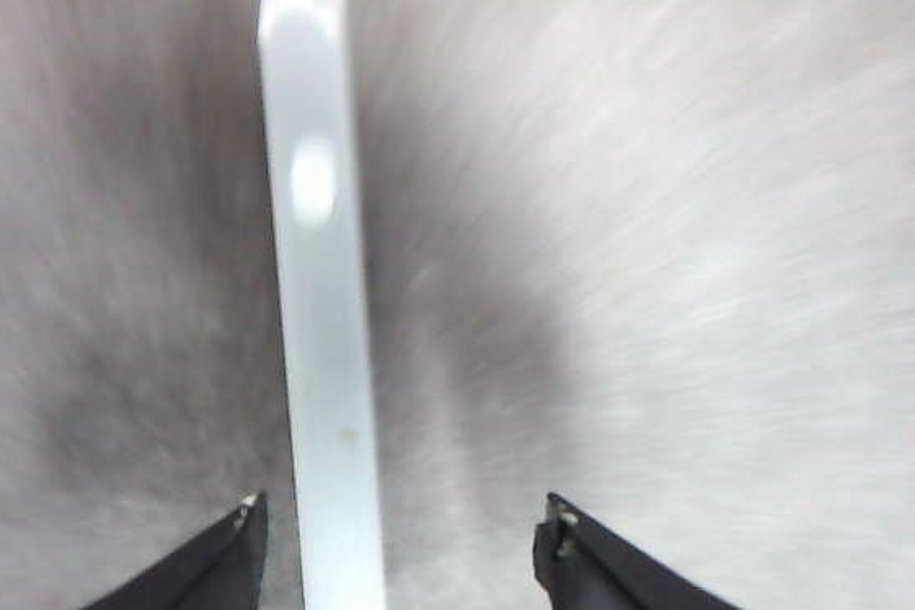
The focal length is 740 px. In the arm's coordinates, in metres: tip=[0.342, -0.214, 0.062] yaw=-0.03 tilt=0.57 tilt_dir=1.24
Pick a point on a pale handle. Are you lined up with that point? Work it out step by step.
Pale handle: pixel (330, 388)
Going straight down, the gripper lands at: (372, 519)
Gap right in the image ≈ -0.011 m
Gap up in the image ≈ 0.030 m
Image right, in the arm's axes = (cos(yaw), sin(yaw)) = (cos(-0.03), sin(-0.03)) = (1.000, -0.030)
Image up, in the arm's axes = (-sin(yaw), cos(yaw)) = (0.030, 1.000)
Move = gap right · image right + gap up · image up = -0.011 · (1.000, -0.030) + 0.030 · (0.030, 1.000) = (-0.010, 0.030) m
New position = tip + move = (0.342, -0.214) + (-0.010, 0.030) = (0.332, -0.184) m
Distance to move = √((-0.010)² + 0.030²) = 0.032 m
Lined up (within 0.02 m)? 0.032 ≥ 0.02, so no
